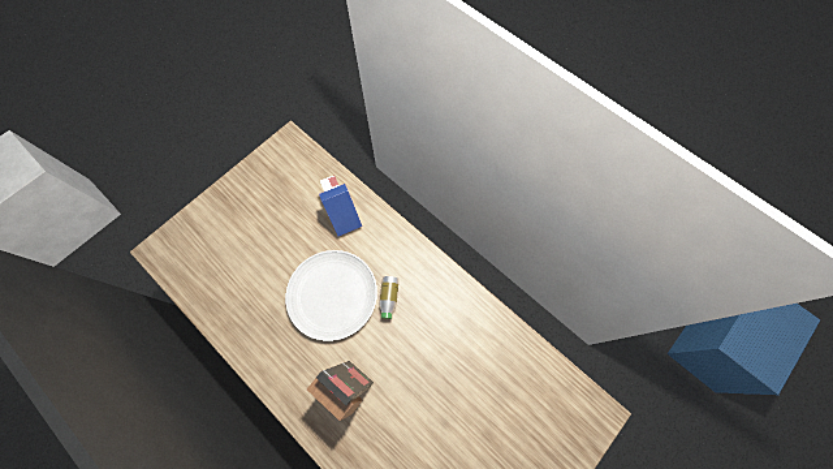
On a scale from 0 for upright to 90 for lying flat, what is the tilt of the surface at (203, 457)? 0°.
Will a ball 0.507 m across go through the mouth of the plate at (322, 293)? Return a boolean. False
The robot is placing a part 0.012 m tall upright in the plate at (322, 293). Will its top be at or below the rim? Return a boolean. True
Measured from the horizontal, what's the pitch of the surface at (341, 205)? 59°.
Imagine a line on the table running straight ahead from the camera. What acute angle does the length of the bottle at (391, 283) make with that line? 4°.
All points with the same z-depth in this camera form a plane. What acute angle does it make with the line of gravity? 70°.
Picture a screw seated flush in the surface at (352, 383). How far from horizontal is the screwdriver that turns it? 11°.
